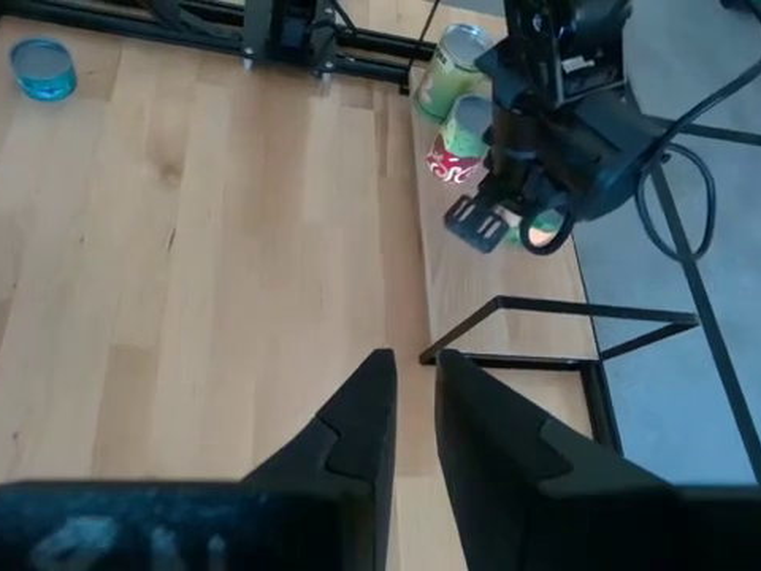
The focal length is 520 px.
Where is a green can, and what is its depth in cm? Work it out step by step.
Pixel: (451, 78)
Edge pixels: (431, 62), (475, 83)
Apparent span = √((475 - 431)² + (83 - 62)²) = 49 px
True span ≈ 5.9 cm
Depth = focal length · true span / apparent span = 520 · 5.9 / 49 = 62.6 cm
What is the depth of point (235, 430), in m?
0.50
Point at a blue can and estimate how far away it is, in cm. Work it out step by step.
Pixel: (38, 56)
Edge pixels: (43, 38), (43, 100)
Apparent span = 100 - 38 = 62 px
True span ≈ 7.1 cm
Depth = focal length · true span / apparent span = 520 · 7.1 / 62 = 59.5 cm
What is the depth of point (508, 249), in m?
0.61
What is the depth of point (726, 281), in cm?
202.1
